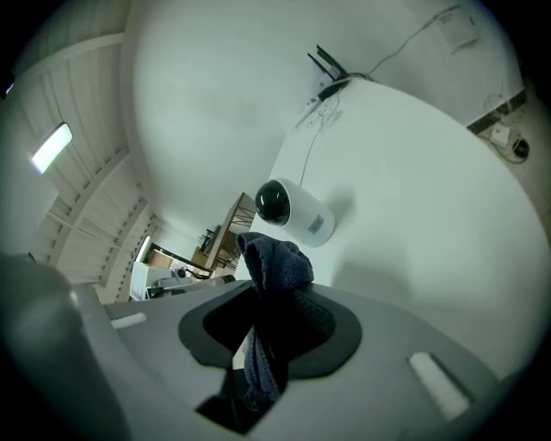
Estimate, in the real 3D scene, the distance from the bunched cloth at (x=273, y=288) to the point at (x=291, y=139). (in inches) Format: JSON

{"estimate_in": 31.4}

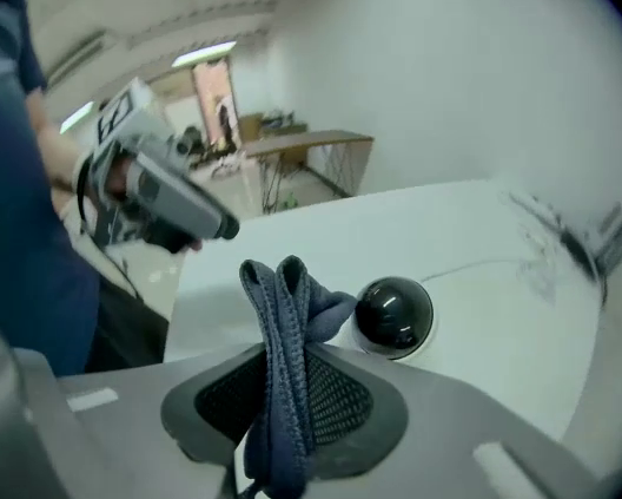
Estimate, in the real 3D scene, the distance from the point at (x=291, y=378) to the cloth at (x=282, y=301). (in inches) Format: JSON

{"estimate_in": 1.8}

